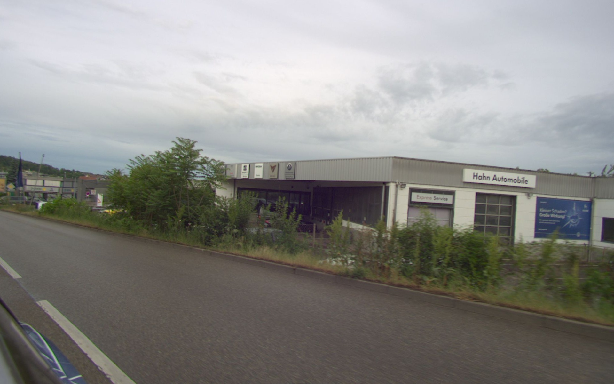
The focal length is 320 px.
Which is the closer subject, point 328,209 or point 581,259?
point 581,259

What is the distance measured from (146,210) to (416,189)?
14146 mm

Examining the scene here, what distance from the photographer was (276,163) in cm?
2525

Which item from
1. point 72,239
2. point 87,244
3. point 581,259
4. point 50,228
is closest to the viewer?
point 581,259

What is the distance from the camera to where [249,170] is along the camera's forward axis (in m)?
28.0

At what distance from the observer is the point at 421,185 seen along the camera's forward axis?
18292mm

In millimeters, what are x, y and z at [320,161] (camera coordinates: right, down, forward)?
(1274, -1952, 21915)

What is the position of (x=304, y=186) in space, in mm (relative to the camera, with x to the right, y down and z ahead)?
(218, -490, 34503)

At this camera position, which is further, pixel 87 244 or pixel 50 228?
pixel 50 228

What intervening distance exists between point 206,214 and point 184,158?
6.60ft

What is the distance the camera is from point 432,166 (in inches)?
724

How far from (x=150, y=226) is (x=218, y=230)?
4695 mm

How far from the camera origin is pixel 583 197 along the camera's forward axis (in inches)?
833

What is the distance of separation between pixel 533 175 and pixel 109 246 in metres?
22.9

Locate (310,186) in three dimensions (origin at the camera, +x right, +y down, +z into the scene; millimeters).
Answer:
(848, -493, 34632)

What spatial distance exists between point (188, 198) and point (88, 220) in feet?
31.4

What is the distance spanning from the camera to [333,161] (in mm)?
20988

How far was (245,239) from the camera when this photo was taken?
32.5 ft

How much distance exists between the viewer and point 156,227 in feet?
39.0

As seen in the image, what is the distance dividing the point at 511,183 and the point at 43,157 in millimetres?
50503

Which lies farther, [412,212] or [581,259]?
[412,212]

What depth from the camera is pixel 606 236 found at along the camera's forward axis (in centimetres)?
2054

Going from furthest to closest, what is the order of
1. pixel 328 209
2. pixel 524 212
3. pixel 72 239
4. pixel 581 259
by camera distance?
pixel 328 209
pixel 524 212
pixel 72 239
pixel 581 259
